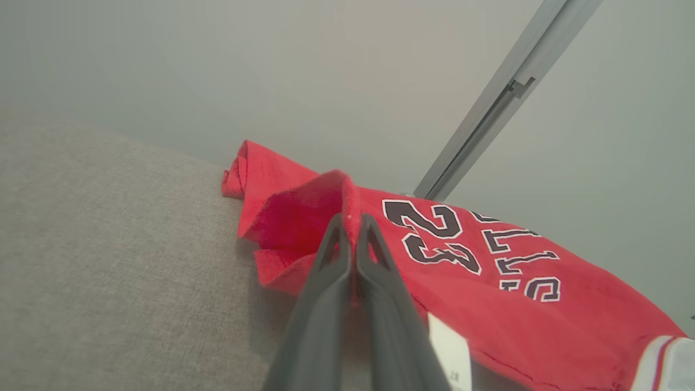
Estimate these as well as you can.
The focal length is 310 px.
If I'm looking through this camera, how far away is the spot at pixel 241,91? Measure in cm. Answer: It's about 41.3 centimetres away.
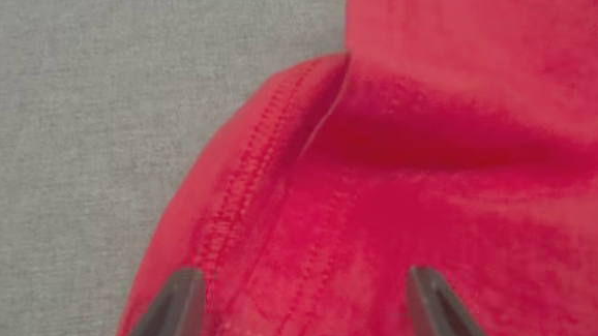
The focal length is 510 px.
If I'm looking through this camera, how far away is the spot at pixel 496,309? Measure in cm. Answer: It's about 10.7 centimetres away.
